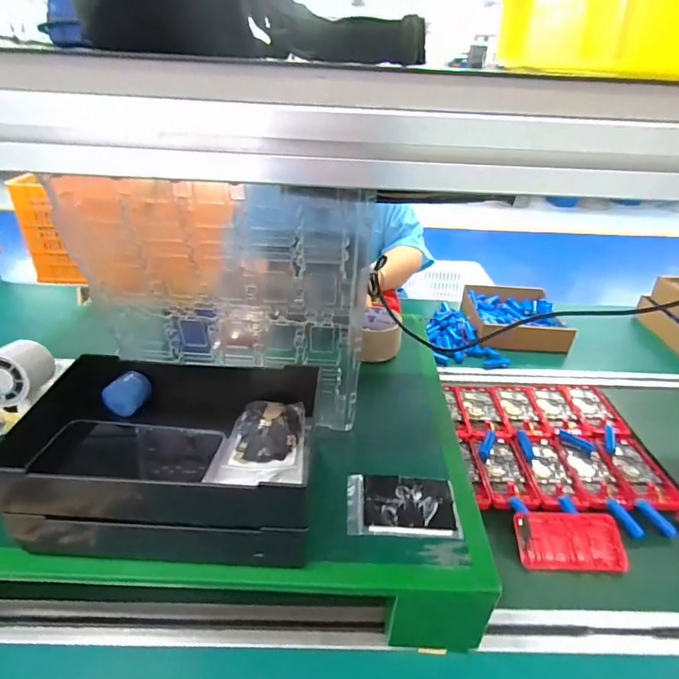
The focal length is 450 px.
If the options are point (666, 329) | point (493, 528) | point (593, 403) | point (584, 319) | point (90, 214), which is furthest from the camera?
point (584, 319)

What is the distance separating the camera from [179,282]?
415mm

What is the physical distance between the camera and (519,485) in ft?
1.986

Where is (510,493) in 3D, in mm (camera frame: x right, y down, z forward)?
(223, 201, 591)

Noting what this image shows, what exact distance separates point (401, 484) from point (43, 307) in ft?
4.504

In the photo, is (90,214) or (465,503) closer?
(90,214)

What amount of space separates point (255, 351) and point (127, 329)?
0.421ft

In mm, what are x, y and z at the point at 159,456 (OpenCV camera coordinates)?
(-215, 140, 539)

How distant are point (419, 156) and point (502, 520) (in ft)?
1.564

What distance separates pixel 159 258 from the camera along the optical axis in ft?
1.292

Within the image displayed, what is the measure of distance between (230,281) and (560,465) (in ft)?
1.713

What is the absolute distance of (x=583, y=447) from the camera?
0.670 m

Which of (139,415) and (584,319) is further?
(584,319)

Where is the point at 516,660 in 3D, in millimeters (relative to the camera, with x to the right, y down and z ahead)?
(186, 336, 474)

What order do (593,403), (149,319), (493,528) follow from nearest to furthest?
(149,319) < (493,528) < (593,403)

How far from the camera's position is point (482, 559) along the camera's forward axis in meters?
0.414

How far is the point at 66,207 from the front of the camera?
0.357 metres

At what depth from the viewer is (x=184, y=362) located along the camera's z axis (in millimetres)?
491

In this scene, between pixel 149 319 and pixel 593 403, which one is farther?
pixel 593 403

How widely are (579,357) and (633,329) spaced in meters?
0.146

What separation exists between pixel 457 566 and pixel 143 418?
0.355m

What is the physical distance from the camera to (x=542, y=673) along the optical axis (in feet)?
1.503

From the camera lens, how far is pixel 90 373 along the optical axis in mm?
453
